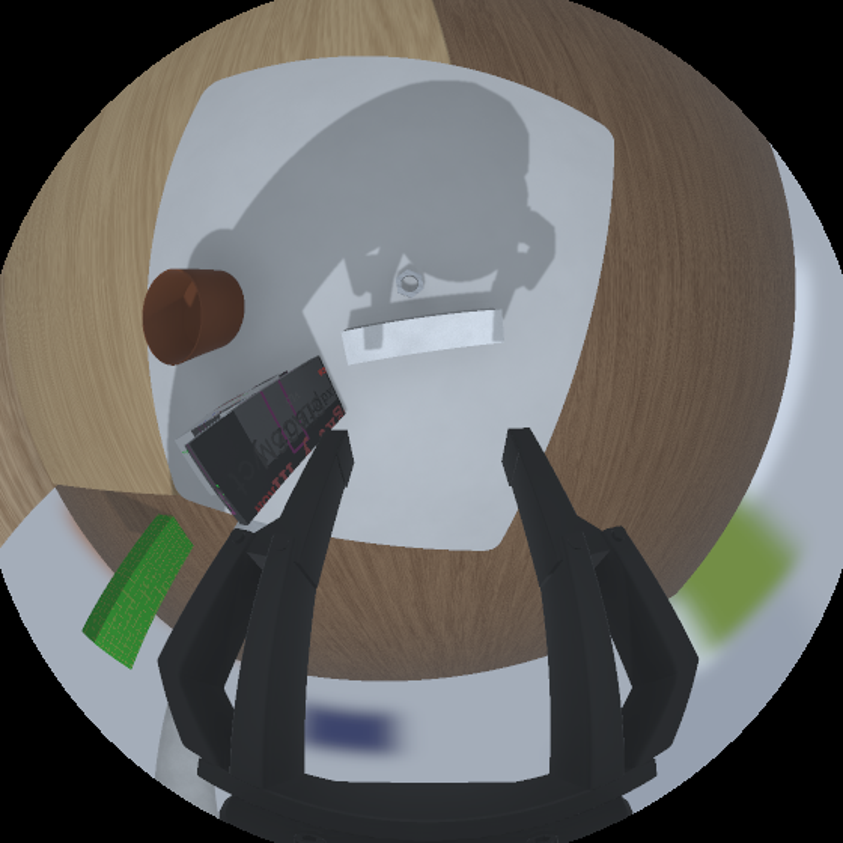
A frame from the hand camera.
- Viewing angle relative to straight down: 25°
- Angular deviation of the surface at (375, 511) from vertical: 90°
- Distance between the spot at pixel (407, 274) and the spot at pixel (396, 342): 0.043 metres
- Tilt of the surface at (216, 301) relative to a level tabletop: 90°
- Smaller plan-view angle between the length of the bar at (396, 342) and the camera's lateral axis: 8°
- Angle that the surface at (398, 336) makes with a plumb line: 90°
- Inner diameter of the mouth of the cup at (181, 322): 0.058 metres
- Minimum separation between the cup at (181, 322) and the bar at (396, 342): 0.080 metres
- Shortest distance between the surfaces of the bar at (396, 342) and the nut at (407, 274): 0.012 metres
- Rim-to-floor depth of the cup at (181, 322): 0.042 metres
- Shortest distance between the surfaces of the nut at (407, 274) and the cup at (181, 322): 0.109 metres
